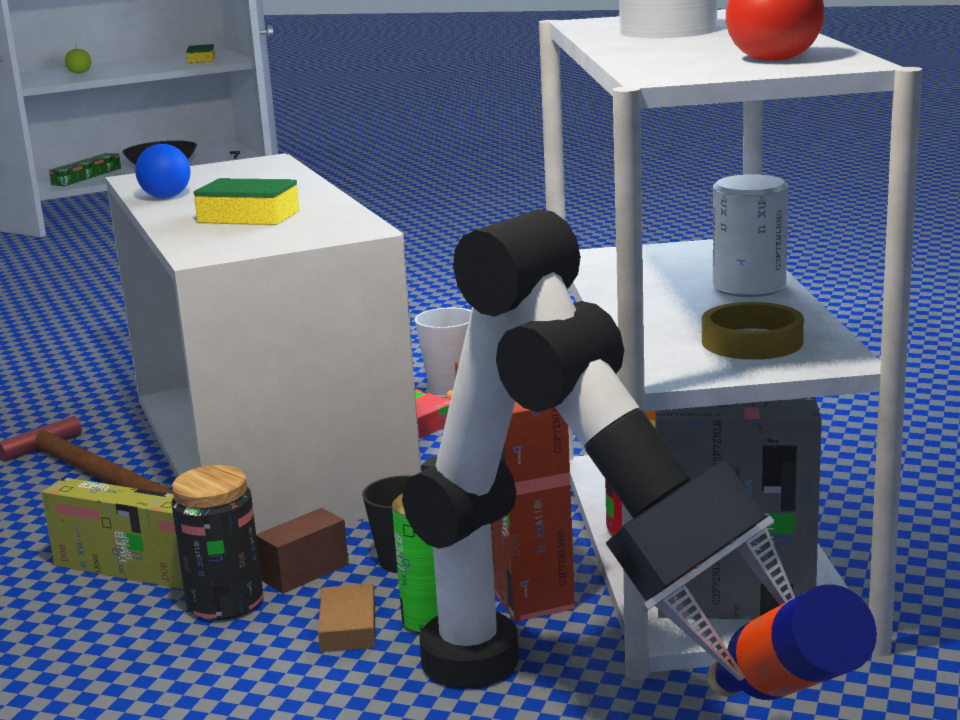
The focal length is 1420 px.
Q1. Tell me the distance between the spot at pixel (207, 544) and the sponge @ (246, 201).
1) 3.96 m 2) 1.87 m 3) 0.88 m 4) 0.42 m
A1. 4

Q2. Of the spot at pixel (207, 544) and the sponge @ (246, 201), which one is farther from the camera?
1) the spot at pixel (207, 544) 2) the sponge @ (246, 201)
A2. 2

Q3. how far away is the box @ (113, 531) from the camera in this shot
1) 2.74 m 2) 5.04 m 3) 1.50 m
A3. 3

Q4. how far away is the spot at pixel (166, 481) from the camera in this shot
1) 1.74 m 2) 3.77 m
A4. 1

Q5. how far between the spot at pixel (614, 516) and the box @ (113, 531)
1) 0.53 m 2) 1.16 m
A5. 1

